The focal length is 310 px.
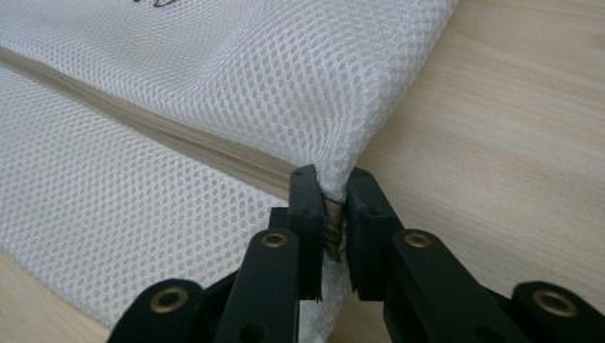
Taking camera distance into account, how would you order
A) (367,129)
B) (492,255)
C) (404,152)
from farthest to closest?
1. (404,152)
2. (492,255)
3. (367,129)

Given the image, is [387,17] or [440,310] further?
[387,17]

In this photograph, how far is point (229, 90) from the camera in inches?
5.12

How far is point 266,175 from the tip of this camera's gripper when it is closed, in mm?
33

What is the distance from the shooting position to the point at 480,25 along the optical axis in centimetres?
15.5

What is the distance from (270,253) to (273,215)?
0.02 meters

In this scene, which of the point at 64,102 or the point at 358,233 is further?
the point at 64,102

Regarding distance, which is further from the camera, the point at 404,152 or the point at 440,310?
the point at 404,152

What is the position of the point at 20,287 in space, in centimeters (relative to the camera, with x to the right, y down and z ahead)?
(-13.4, 5.6, 14.7)

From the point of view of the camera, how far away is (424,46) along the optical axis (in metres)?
0.11

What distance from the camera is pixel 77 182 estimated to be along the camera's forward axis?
162 mm

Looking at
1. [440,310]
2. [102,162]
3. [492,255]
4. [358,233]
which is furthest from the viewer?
[102,162]

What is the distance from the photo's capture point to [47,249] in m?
0.14

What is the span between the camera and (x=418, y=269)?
5.9 centimetres

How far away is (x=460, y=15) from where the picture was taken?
0.16 m

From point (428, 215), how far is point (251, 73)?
92 millimetres

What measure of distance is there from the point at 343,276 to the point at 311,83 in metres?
0.07

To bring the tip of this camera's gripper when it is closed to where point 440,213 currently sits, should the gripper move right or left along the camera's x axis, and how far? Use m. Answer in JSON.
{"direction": "right", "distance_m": 0.048}

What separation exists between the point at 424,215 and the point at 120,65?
0.19 metres

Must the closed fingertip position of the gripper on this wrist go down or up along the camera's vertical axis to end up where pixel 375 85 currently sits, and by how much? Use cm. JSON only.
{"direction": "up", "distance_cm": 3.4}

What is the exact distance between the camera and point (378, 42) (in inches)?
4.32

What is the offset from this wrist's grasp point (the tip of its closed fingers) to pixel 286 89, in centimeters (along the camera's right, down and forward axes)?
(-1.5, -3.7, 0.2)

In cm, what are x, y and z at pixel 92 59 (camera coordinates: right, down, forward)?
(-12.9, -6.8, 18.9)

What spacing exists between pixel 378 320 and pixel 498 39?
142 millimetres

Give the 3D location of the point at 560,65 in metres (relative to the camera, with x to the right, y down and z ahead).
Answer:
(0.117, -0.048, 0.140)

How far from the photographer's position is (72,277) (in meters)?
0.13
